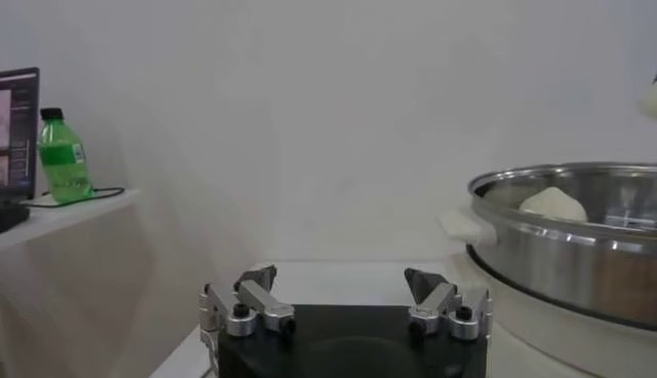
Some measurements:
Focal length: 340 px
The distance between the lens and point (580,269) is 25.5 cm.
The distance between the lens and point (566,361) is 28.2 cm.
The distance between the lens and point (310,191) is 71.7 cm.
